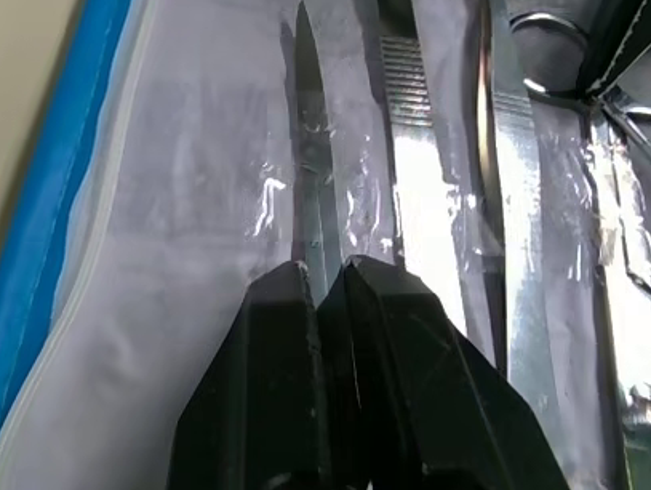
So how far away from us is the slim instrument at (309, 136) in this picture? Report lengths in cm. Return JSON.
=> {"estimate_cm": 12.9}
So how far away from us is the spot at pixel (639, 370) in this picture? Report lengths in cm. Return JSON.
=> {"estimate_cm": 11.7}
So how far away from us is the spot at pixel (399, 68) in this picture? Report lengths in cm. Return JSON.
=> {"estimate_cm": 14.1}
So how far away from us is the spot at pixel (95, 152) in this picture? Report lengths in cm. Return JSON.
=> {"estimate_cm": 12.1}
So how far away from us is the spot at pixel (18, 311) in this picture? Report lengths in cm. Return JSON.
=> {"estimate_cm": 10.4}
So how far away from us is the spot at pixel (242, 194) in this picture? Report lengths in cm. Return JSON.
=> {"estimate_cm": 12.3}
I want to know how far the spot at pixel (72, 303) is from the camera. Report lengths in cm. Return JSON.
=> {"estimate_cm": 10.6}
